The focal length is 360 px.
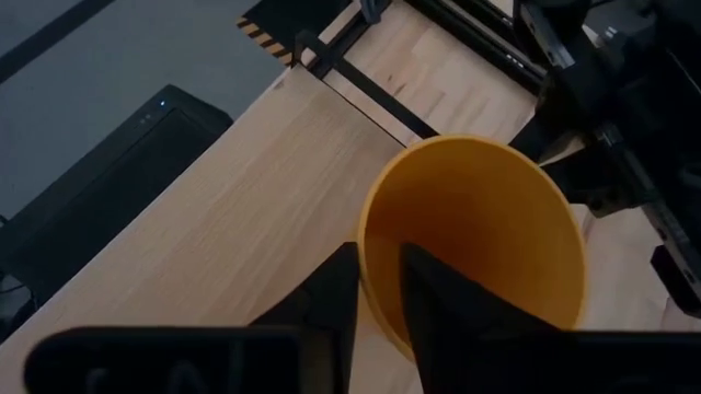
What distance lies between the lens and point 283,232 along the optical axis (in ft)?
0.733

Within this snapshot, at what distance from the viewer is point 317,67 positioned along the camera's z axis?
10.20 inches

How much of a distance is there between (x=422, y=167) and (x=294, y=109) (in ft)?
0.447

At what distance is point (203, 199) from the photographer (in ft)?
0.707

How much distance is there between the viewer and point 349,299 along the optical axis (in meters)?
0.072

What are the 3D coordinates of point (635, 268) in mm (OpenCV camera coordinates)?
(368, 88, 456)

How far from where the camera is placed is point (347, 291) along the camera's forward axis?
72 millimetres

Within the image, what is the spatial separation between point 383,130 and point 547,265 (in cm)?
15.6

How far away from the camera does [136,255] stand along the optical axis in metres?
0.199

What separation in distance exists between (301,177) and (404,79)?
28.3 cm

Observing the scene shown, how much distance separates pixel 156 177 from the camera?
2.042 feet

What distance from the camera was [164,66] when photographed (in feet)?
3.946

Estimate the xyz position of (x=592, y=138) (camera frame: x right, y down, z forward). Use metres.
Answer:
(0.101, -0.026, 0.149)

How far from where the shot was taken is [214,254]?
210 mm

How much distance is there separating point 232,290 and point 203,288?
0.016 metres

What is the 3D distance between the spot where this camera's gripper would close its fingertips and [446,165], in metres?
0.053

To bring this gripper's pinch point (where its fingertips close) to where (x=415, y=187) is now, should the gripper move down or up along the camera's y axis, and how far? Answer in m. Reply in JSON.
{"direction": "up", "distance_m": 0.025}

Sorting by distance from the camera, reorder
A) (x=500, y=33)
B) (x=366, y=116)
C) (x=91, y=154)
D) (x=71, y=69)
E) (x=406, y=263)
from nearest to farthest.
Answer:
(x=406, y=263), (x=366, y=116), (x=500, y=33), (x=91, y=154), (x=71, y=69)

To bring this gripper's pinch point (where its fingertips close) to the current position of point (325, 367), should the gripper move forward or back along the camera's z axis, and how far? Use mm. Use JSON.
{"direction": "back", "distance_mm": 64}

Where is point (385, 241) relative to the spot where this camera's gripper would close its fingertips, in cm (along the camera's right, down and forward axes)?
(0.7, 0.3, 8.2)

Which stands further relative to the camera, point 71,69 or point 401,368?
point 71,69

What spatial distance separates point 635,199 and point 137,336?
0.560 feet

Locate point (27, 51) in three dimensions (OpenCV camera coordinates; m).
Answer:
(-1.040, -0.476, 1.123)

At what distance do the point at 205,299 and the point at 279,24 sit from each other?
1299 millimetres

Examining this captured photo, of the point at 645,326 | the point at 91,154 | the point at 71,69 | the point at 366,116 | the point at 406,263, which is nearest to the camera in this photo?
the point at 406,263

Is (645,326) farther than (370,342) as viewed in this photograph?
Yes

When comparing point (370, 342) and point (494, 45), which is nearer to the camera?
point (370, 342)
